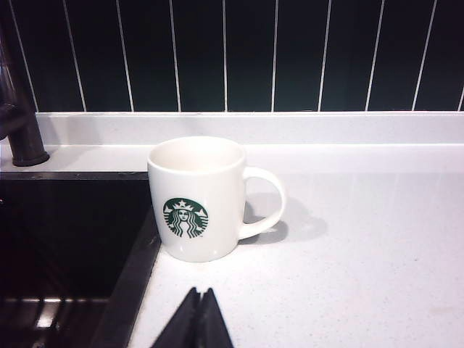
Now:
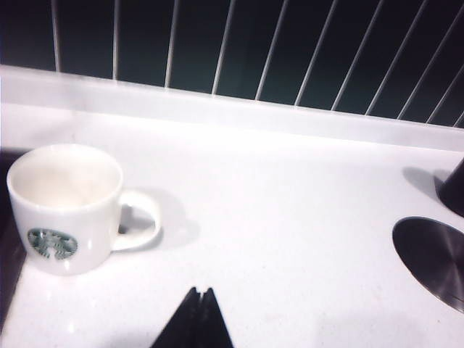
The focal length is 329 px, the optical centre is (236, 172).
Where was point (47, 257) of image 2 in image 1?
[180, 235]
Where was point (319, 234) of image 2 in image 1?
out of view
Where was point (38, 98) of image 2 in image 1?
[165, 137]
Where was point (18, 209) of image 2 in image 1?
[155, 179]
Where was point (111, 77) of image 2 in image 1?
[223, 110]
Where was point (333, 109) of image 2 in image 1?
[459, 110]
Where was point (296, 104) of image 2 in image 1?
[413, 110]
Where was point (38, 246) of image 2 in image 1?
[172, 222]
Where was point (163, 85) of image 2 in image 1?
[269, 110]
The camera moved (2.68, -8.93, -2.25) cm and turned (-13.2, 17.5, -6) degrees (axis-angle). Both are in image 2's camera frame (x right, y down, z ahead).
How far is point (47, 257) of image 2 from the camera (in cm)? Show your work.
Same point in image 1: (180, 235)
Lens distortion: small
Corrected for the turn = (180, 235) rotated by (13.2, -17.5, 6) degrees = (66, 148)
Disparity in y = 148 - 257 = -109 px
Pixels from centre = 148 - 172 = -24 px
Depth = (focal length * move down - pixels from centre * move ahead) / disparity = (329 * (-8.93) - (-24) * (-2.25)) / (-109) = (-2937.97 - 54) / (-109) = -2991.97 / (-109) = 27.4 cm
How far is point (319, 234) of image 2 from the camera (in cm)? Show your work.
Same point in image 1: out of view, so can't triangulate
Estimated depth ≈ 43.0 cm
